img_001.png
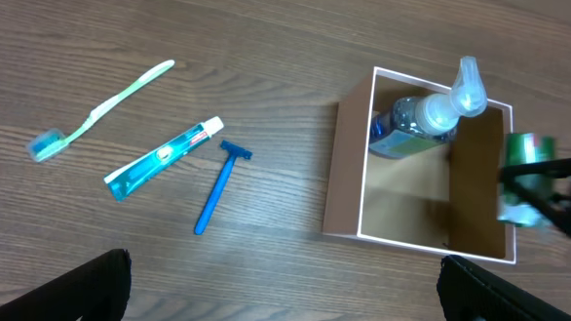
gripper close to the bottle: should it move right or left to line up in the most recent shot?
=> right
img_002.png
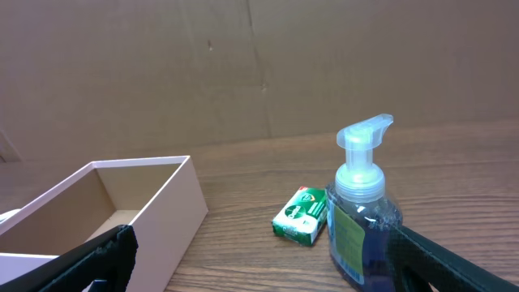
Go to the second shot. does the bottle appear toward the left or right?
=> right
